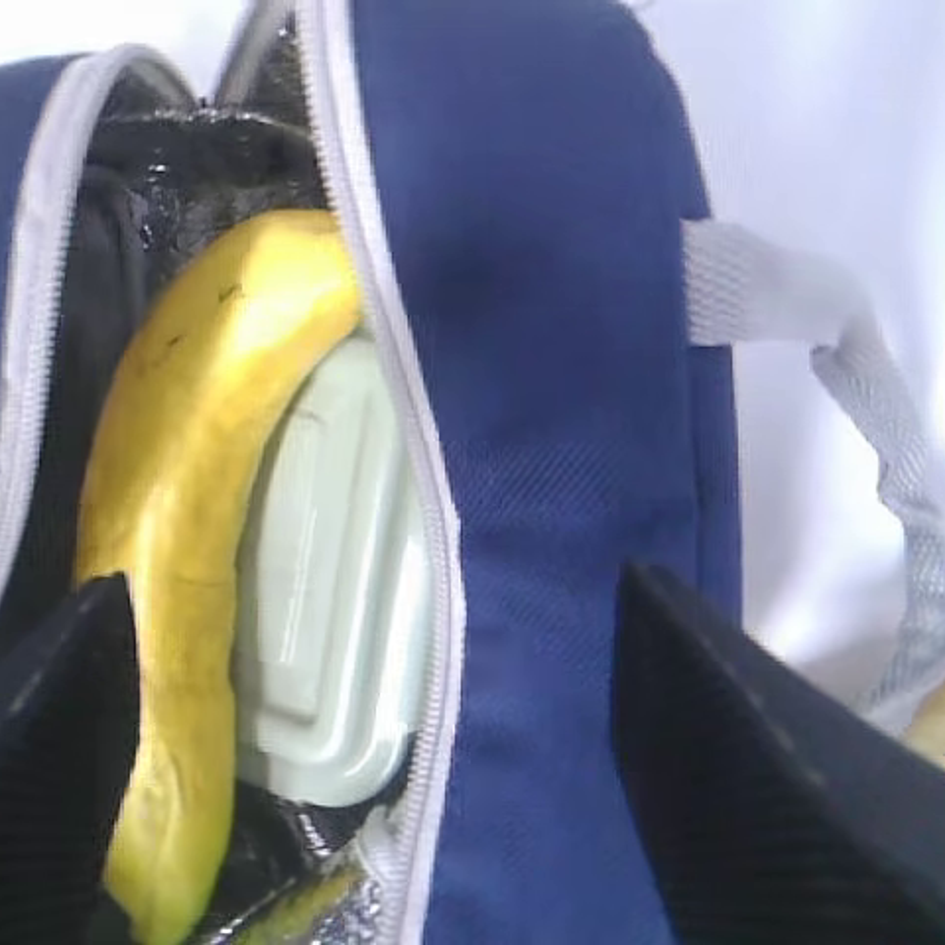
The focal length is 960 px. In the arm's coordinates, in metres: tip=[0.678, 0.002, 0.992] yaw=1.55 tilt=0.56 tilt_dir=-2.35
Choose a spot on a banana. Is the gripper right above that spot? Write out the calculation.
Banana: pixel (221, 355)
Spot straight below the gripper: (458, 586)
Error right in the image ≈ -0.076 m
Error up in the image ≈ 0.039 m
Image right, in the arm's axes = (cos(yaw), sin(yaw)) = (cos(1.55), sin(1.55)) = (0.021, 1.000)
Image up, in the arm's axes = (-sin(yaw), cos(yaw)) = (-1.000, 0.021)
Move = error right · image right + error up · image up = -0.076 · (0.021, 1.000) + 0.039 · (-1.000, 0.021) = (-0.041, -0.075) m
New position = tip + move = (0.678, 0.002) + (-0.041, -0.075) = (0.637, -0.073) m
Distance to move = √((-0.041)² + (-0.075)²) = 0.085 m
Lined up (within 0.02 m)? 0.085 ≥ 0.02, so no
